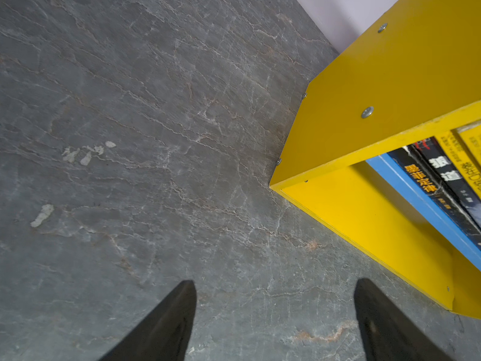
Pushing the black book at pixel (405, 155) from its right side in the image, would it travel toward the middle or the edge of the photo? the middle
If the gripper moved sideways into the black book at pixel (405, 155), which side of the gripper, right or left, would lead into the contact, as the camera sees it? right
